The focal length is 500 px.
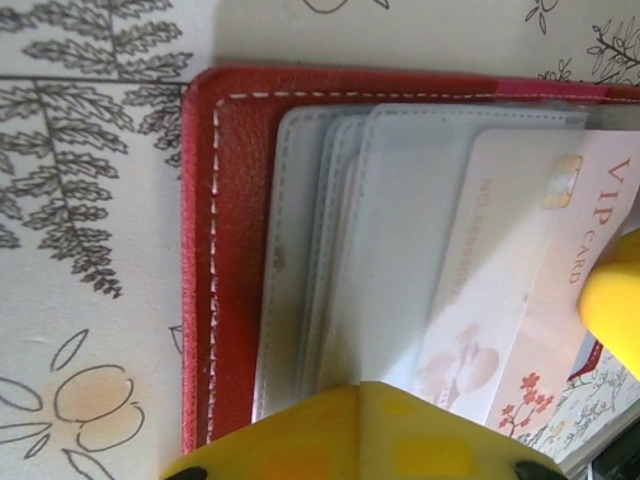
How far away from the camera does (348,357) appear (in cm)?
8.8

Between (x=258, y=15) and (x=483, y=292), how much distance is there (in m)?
0.070

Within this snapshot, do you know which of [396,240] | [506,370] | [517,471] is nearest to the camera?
[517,471]

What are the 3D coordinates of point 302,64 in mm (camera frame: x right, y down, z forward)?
(-2, -25, 69)

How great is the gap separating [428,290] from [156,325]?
4.8cm

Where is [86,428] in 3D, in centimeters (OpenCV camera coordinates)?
(-3.5, 2.8, 7.6)

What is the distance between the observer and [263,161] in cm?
6.7

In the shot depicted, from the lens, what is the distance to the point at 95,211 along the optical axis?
0.206 feet

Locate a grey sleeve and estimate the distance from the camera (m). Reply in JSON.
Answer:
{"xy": [398, 215], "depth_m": 0.079}

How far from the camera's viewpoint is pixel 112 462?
0.082m

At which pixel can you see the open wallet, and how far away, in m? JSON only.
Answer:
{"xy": [230, 177], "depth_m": 0.066}

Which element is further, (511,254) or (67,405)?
(511,254)

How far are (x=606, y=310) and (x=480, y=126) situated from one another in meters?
0.063

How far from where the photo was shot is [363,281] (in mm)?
81

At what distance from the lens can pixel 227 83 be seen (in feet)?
0.204

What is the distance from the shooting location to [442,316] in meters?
0.098

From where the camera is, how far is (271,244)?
0.241ft

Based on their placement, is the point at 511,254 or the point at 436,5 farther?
the point at 511,254

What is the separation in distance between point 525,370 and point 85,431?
10.5cm
